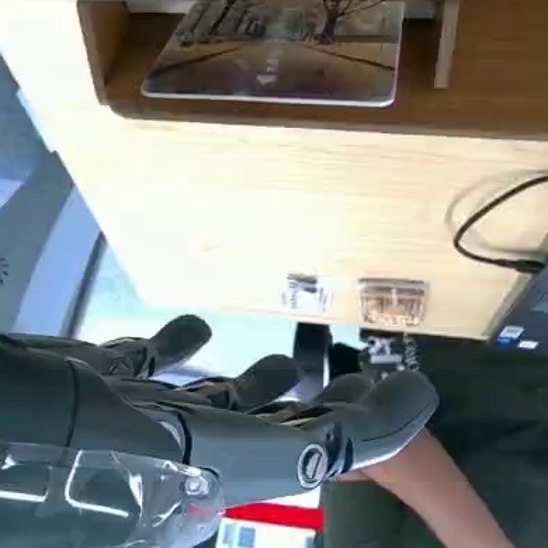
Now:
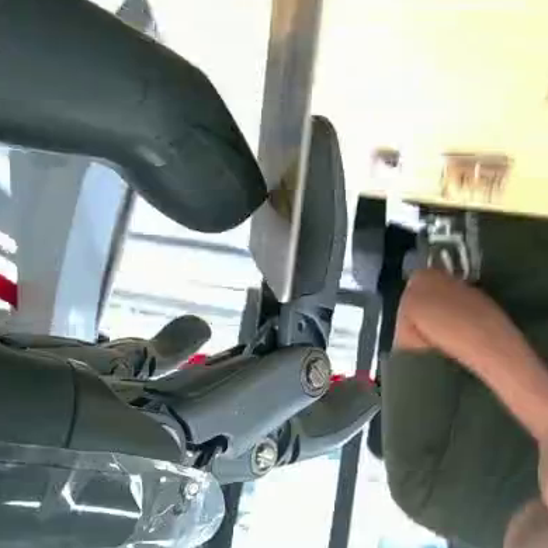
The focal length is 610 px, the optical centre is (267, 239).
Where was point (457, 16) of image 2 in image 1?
[344, 150]
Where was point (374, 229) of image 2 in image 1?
[315, 351]
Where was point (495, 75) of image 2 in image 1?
[392, 204]
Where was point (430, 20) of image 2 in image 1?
[319, 154]
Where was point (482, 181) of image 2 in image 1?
[401, 305]
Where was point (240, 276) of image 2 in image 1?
hidden
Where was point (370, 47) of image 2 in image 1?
[267, 179]
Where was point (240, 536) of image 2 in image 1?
out of view
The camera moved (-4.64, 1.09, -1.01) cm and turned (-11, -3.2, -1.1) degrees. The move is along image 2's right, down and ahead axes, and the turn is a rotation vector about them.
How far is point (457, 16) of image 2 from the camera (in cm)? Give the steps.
In image 1: (344, 150)
Lens distortion: small
Without the rotation = (344, 150) rotated by (11, 3.2, 1.1) degrees = (387, 26)
Shift in x = 387 - 457 = -70 px
Pixels from centre = 387 - 267 = 120 px
Depth = (focal length × move right - pixels from centre × move ahead) / shift = (610 × (-4.64) - 120 × (-1.01)) / (-70) = (-2830.4 - (-121.2)) / (-70) = -2709.2 / (-70) = 38.7 cm
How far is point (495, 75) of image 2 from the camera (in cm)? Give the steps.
In image 1: (392, 204)
Lens distortion: small
Without the rotation = (392, 204) rotated by (11, 3.2, 1.1) degrees = (434, 85)
Shift in x = 434 - 495 = -61 px
Pixels from centre = 434 - 267 = 167 px
Depth = (focal length × move right - pixels from centre × move ahead) / shift = (610 × (-4.64) - 167 × (-1.01)) / (-61) = (-2830.4 - (-168.67)) / (-61) = -2661.73 / (-61) = 43.6 cm
